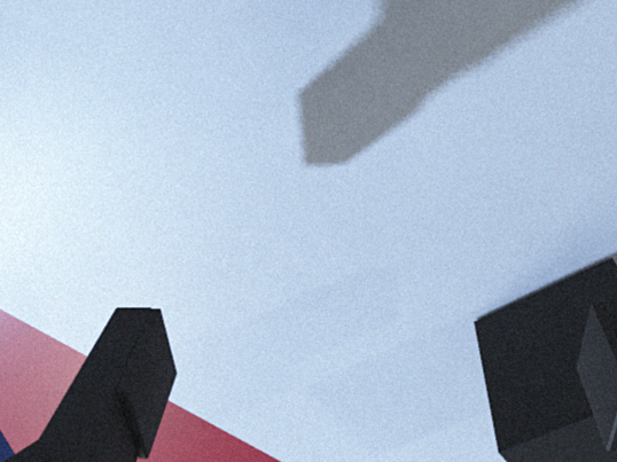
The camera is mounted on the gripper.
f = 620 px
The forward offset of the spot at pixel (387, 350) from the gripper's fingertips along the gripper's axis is 0.05 m.
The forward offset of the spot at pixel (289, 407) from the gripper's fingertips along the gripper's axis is 0.05 m.
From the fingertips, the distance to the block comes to 0.06 m.
